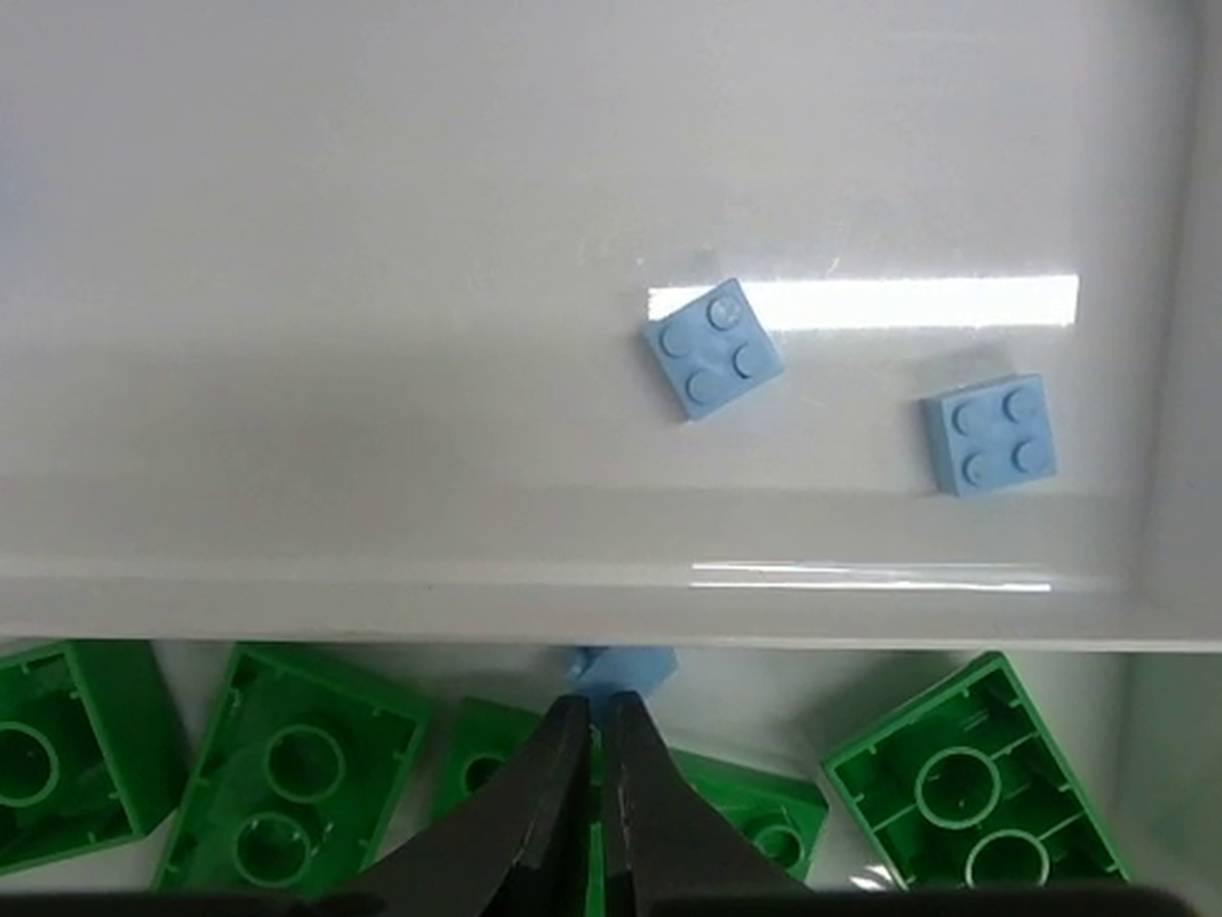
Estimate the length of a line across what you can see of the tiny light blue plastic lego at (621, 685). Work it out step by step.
True size: about 1.5 cm
Opposite edges: (569, 685), (662, 685)
Apparent size = 662 - 569 = 93 px
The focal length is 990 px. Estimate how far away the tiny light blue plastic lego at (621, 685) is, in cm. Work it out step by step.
Distance = focal length * true size / apparent size = 990 * 1.5 / 93 = 16.0 cm
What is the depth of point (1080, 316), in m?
0.160
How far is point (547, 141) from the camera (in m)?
0.151
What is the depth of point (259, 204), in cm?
15.1
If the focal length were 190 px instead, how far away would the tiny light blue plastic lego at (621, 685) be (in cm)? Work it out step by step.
Distance = focal length * true size / apparent size = 190 * 1.5 / 93 = 3.1 cm
